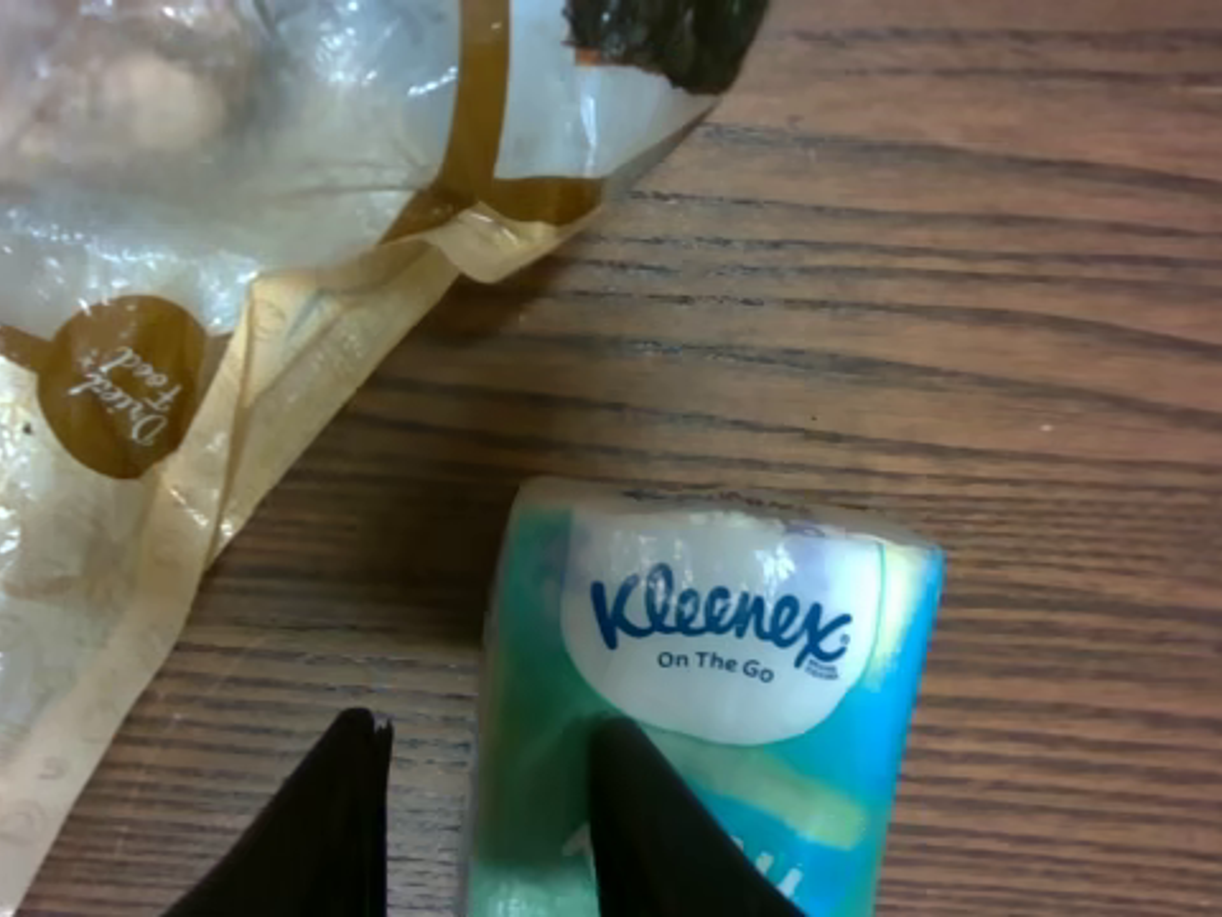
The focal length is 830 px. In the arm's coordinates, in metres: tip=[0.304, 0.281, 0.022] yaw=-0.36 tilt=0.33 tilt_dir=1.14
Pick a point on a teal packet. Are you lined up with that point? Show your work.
Teal packet: pixel (714, 615)
Going straight down, the gripper lands at: (510, 757)
Offset right in the image ≈ 0.022 m
Offset up in the image ≈ 0.018 m
Image right, in the arm's axes = (cos(yaw), sin(yaw)) = (cos(-0.36), sin(-0.36)) = (0.936, -0.352)
Image up, in the arm's axes = (-sin(yaw), cos(yaw)) = (0.352, 0.936)
Move = offset right · image right + offset up · image up = 0.022 · (0.936, -0.352) + 0.018 · (0.352, 0.936) = (0.027, 0.009) m
Goal = tip + move = (0.304, 0.281) + (0.027, 0.009) = (0.331, 0.290) m
Length of the move = √(0.027² + 0.009²) = 0.028 m
Lined up (within 0.02 m)? 0.028 ≥ 0.02, so no
